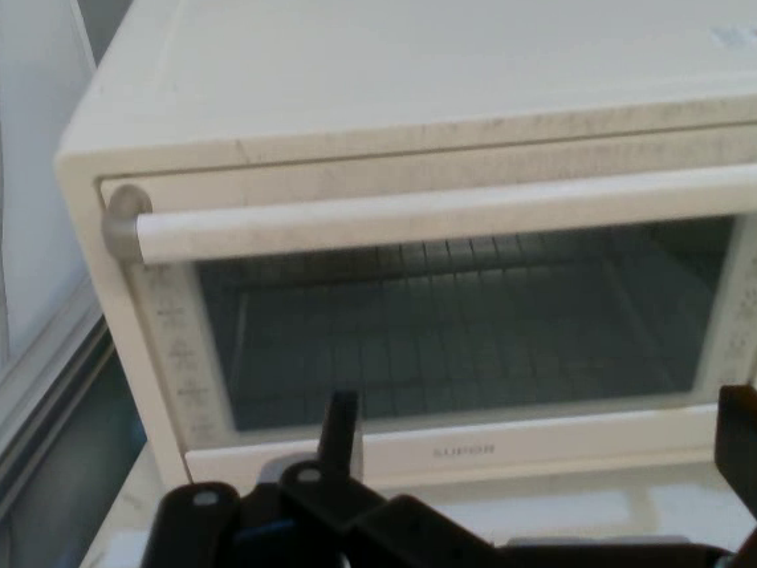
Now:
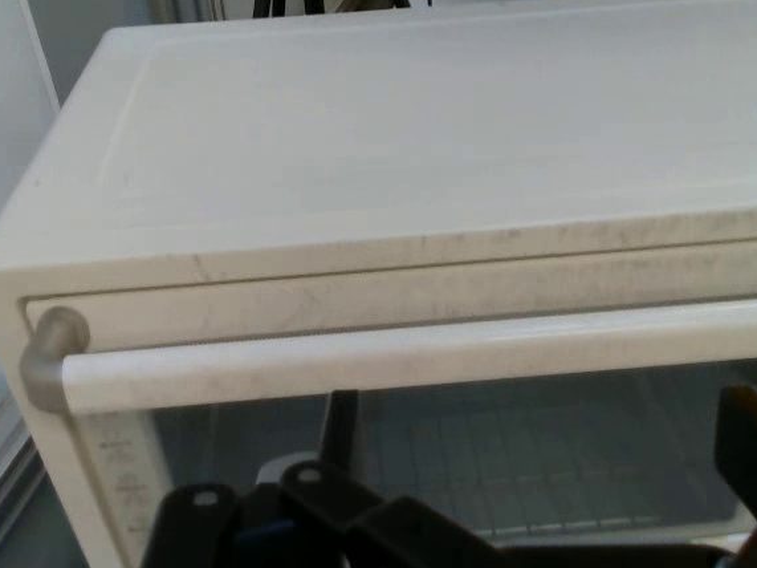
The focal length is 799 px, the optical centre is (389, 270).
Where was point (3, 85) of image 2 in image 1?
[44, 33]
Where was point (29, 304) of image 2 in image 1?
[103, 183]
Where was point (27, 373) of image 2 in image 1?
[107, 230]
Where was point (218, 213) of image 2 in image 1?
[253, 110]
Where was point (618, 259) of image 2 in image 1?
[584, 145]
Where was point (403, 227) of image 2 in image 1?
[407, 118]
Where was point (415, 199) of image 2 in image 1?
[417, 98]
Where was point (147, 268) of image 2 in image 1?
[199, 152]
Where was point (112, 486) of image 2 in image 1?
[165, 349]
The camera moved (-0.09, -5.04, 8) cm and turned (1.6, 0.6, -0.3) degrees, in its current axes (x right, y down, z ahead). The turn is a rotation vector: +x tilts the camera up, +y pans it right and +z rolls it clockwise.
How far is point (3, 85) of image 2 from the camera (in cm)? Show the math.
In image 1: (44, 33)
Lens distortion: small
Without the rotation = (44, 33) rotated by (-1.6, -0.6, 0.3) degrees = (38, 54)
Parallax in x = 38 - 3 = 35 px
Pixels from centre = 38 - 389 = -351 px
Depth = (focal length * move right - pixels from centre * move ahead) / parallax = (799 * (-0.09) - (-351) * 8) / 35 = (-71.91 - (-2808)) / 35 = 2736.09 / 35 = 78.2 cm
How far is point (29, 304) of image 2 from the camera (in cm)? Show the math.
In image 1: (103, 183)
Lens distortion: small
Without the rotation = (103, 183) rotated by (-1.6, -0.6, 0.3) degrees = (95, 204)
Parallax in y = 204 - 304 = -100 px
Pixels from centre = 204 - 270 = -66 px
Depth = (focal length * move down - pixels from centre * move ahead) / parallax = (799 * (-5.04) - (-66) * 8) / (-100) = (-4026.96 - (-528)) / (-100) = -3498.96 / (-100) = 35.0 cm
